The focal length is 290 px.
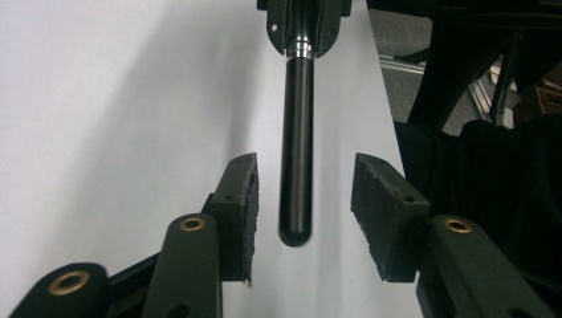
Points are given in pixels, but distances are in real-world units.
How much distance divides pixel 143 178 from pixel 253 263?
3.28 inches

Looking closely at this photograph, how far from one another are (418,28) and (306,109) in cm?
166.2

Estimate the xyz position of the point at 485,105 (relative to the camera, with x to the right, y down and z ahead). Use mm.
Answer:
(990, -261, 1381)

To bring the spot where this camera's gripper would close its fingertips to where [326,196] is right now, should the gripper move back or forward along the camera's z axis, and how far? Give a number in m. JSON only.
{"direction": "forward", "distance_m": 0.070}

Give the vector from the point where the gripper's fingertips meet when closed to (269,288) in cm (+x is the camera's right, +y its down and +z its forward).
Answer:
(-1.5, 6.0, 3.6)

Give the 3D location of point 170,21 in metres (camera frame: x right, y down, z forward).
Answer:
(-0.100, -0.124, 0.259)

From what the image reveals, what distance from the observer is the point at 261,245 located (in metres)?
0.161

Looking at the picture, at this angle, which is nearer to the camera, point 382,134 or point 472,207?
point 382,134

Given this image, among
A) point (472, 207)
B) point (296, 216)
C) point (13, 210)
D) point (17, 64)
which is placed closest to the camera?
point (296, 216)

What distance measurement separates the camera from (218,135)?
0.197 metres

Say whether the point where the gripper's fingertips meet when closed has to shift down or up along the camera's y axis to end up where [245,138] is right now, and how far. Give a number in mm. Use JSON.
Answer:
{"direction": "up", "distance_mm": 22}

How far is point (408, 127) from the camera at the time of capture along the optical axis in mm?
360

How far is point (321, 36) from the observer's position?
4.76 inches

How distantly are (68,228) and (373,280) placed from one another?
167 millimetres

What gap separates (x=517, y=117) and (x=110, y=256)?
1696 millimetres

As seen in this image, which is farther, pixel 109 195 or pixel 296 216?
pixel 109 195

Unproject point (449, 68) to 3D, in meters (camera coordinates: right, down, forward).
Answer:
(0.241, -0.130, 0.408)

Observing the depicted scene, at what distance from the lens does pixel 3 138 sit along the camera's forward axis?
17.4 cm

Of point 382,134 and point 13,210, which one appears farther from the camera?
point 382,134

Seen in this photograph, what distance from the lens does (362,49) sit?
0.278 meters

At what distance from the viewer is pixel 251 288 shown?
14.8cm

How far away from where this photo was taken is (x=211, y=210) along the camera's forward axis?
0.238 ft

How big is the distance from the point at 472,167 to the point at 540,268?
0.115m

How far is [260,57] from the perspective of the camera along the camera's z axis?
0.815ft

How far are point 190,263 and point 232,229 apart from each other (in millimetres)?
18

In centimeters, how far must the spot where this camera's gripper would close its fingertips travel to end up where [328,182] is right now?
8.0

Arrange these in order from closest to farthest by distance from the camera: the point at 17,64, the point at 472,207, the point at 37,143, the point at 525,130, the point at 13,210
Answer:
the point at 13,210, the point at 37,143, the point at 17,64, the point at 472,207, the point at 525,130
